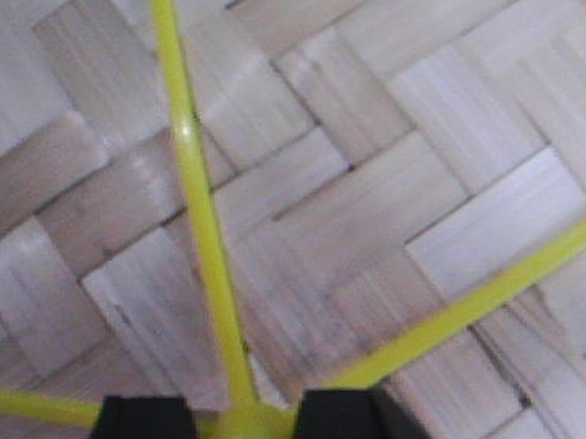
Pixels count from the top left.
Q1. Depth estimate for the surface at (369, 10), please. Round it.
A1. That's 14 centimeters.

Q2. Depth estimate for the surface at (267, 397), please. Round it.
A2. That's 13 centimeters.

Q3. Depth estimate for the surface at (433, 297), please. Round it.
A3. That's 13 centimeters.

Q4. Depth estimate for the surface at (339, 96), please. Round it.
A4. That's 14 centimeters.

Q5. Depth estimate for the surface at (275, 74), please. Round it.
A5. That's 14 centimeters.

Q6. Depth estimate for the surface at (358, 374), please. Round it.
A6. That's 13 centimeters.

